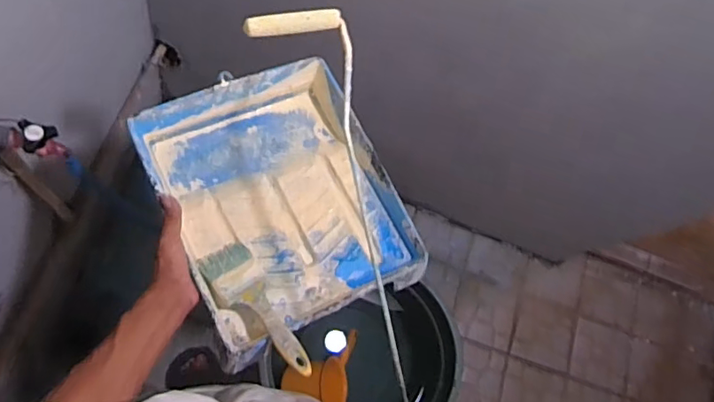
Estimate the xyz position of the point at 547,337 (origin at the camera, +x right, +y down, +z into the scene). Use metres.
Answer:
(0.601, 0.433, 1.747)

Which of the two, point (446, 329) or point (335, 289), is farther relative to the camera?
point (446, 329)

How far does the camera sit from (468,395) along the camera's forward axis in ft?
5.495

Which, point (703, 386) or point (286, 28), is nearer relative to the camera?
point (286, 28)

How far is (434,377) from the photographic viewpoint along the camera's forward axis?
1457mm

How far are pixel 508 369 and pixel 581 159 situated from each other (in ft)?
2.227

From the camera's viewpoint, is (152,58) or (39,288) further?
(152,58)

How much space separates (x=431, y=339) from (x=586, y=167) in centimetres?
73.6

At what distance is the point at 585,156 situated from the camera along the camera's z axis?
1.690 metres

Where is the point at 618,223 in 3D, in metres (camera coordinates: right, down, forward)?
(0.811, 0.070, 1.710)

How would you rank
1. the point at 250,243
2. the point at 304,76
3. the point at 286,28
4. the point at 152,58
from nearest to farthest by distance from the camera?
the point at 286,28
the point at 250,243
the point at 304,76
the point at 152,58

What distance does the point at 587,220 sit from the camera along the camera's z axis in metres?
1.737

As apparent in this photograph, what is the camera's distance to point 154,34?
132.8cm

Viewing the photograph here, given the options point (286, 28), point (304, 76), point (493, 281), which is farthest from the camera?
point (493, 281)

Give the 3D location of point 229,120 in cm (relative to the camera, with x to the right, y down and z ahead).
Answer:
(-18.9, -11.9, 81.9)

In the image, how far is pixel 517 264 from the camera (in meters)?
1.738

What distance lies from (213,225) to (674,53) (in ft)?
4.047

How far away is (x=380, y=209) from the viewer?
78.9cm

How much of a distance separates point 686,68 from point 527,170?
1.625 ft

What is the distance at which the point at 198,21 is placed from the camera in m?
1.302

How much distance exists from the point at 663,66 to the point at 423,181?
0.694 meters

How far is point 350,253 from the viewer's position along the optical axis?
0.753 m

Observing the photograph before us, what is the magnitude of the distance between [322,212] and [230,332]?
204 mm
